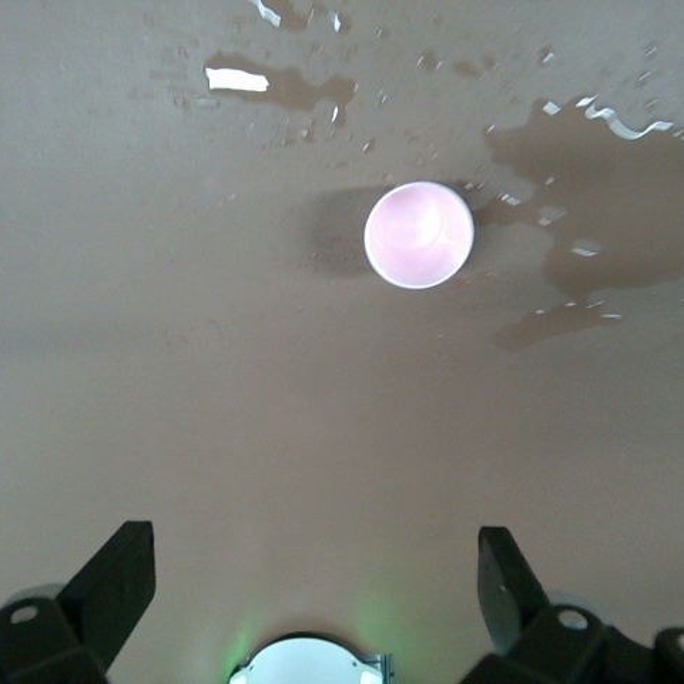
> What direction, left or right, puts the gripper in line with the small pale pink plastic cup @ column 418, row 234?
Relative to the end effector, the small pale pink plastic cup @ column 418, row 234 falls on the right.
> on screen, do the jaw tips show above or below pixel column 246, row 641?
The jaw tips appear above pixel column 246, row 641 in the image.
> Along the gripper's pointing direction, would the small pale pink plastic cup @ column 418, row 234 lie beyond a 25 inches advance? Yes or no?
no
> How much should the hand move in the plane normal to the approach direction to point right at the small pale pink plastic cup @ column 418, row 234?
To line the gripper up with the small pale pink plastic cup @ column 418, row 234 in its own frame, it should move 2.5 inches right and 5.1 inches up.
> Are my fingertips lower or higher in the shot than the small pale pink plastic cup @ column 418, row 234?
The fingertips are lower in the shot.
